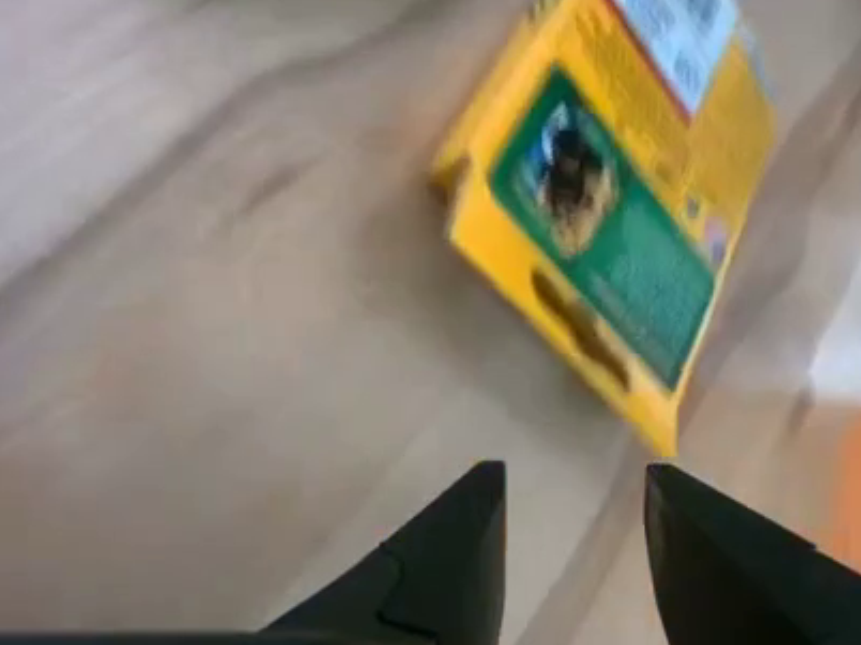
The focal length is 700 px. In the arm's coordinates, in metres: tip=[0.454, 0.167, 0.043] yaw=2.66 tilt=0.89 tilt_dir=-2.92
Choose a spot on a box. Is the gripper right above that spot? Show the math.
Box: at (615, 193)
Where the gripper would land: (485, 490)
Error right in the image ≈ 0.017 m
Error up in the image ≈ 0.056 m
Image right, in the arm's axes = (cos(yaw), sin(yaw)) = (cos(2.66), sin(2.66)) = (-0.886, 0.463)
Image up, in the arm's axes = (-sin(yaw), cos(yaw)) = (-0.463, -0.886)
Move = error right × image right + error up × image up = 0.017 × (-0.886, 0.463) + 0.056 × (-0.463, -0.886) = (-0.041, -0.042) m
Goal = tip + move = (0.454, 0.167) + (-0.041, -0.042) = (0.413, 0.125) m
Length of the move = √((-0.041)² + (-0.042)²) = 0.059 m
Lined up (within 0.02 m)? 0.059 ≥ 0.02, so no
